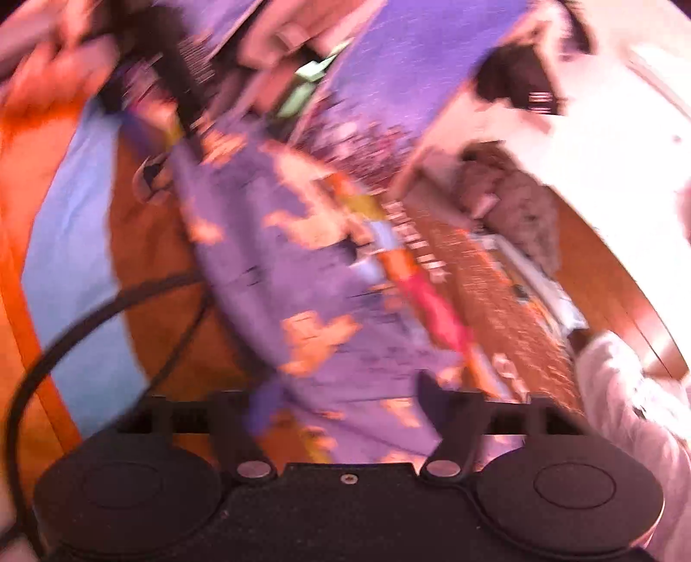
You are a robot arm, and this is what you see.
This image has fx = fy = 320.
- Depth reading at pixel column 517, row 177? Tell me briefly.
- I'd say 130.9 cm.
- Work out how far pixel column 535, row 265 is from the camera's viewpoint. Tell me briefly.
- The depth is 133.8 cm.
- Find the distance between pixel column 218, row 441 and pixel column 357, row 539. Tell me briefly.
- About 4.2 cm.
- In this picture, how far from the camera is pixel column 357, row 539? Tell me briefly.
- I'd say 3.7 cm.
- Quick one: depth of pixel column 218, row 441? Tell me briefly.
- 6.5 cm or so.
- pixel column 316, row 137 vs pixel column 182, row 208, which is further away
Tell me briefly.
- Pixel column 316, row 137, it's more distant.
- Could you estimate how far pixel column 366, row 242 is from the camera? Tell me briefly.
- 43.4 cm, roughly.
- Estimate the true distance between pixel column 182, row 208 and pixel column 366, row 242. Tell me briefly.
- ~27.5 cm
